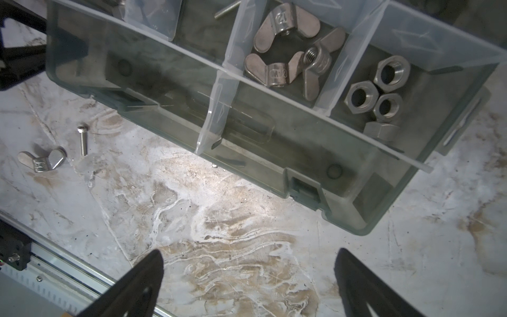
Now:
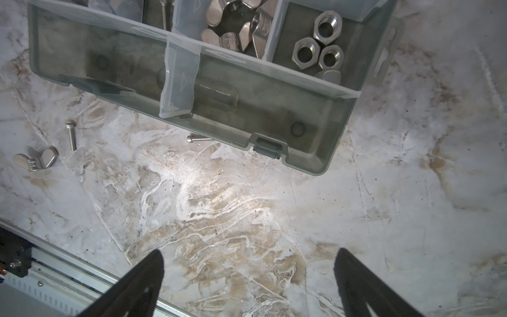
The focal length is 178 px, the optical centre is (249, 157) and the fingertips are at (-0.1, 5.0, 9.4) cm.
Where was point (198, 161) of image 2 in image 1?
[220, 186]
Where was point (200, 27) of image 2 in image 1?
[246, 51]
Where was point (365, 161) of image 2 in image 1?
[400, 213]
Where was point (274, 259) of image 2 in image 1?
[287, 291]
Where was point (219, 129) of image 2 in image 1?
[247, 159]
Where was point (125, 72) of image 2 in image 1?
[149, 82]
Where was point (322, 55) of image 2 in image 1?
[379, 103]
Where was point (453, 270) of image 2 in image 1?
out of view
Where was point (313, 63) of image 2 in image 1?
[367, 110]
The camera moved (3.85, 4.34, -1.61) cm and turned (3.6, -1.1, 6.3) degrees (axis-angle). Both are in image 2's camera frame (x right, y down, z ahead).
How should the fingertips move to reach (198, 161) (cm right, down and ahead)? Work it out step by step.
In image 1: (220, 186)
Lens distortion: small
Corrected for the turn = (220, 186) rotated by (-3.6, 1.1, -6.3) degrees = (227, 200)
Shift in y = 200 - 161 = 39 px
Pixels from centre = 200 - 157 = 43 px
Depth = (focal length * move down - pixels from centre * move ahead) / shift = (178 * 4.34 - 43 * (-1.61)) / 39 = (772.52 - (-69.23)) / 39 = 841.75 / 39 = 21.6 cm
Right of the camera = (x - centre x) * depth / focal length = (198 - 249) * 21.6 / 178 = -6.2 cm
Down from the camera = (y - centre y) * depth / focal length = (161 - 157) * 21.6 / 178 = 0.5 cm
From the fingertips = (right, down, depth) - fingertips = (-6.2, 0.5, 21.6) - (-0.1, 5.0, 9.4) = (-6.1, -4.5, 12.2) cm
If I closed now, would that point be between the fingertips? no
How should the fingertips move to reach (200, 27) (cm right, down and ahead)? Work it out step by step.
In image 1: (246, 51)
Lens distortion: small
Corrected for the turn = (246, 51) rotated by (-3.6, 1.1, -6.3) degrees = (239, 66)
Shift in x = 239 - 200 = 39 px
Pixels from centre = 239 - 249 = -10 px
Depth = (focal length * move right - pixels from centre * move ahead) / shift = (178 * 3.85 - (-10) * (-1.61)) / 39 = (685.3 - 16.1) / 39 = 669.2 / 39 = 17.2 cm
Right of the camera ~ -4.7 cm
Down from the camera ~ -11.8 cm
From the fingertips = (right, down, depth) - fingertips = (-4.7, -11.8, 17.2) - (-0.1, 5.0, 9.4) = (-4.6, -16.8, 7.8) cm
If I closed now, would that point be between the fingertips? no
